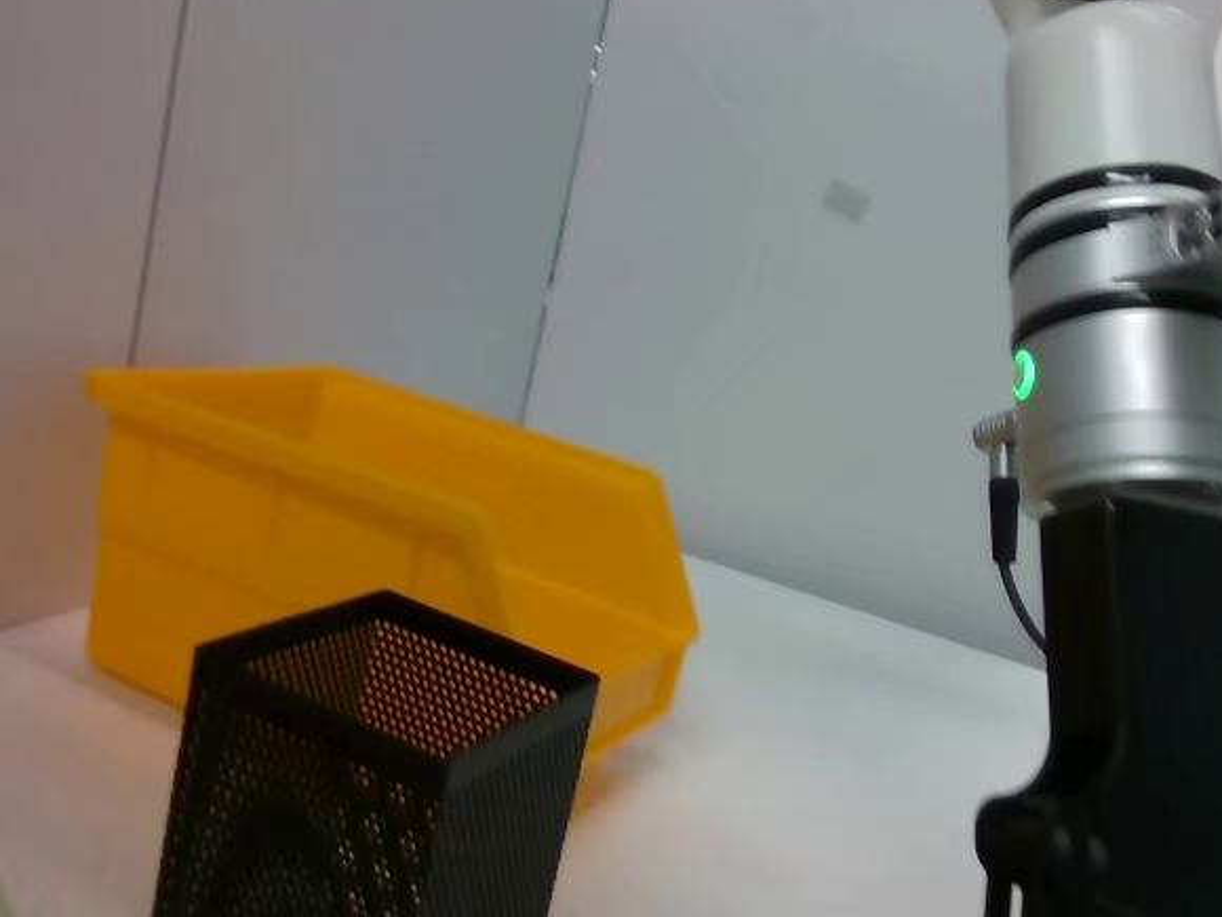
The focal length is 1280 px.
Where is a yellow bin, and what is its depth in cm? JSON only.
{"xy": [268, 494], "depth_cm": 46.5}
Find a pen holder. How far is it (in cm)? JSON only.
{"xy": [382, 753], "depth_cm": 27.8}
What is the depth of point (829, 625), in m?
0.811
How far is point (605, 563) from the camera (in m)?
0.551
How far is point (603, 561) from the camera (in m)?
0.552
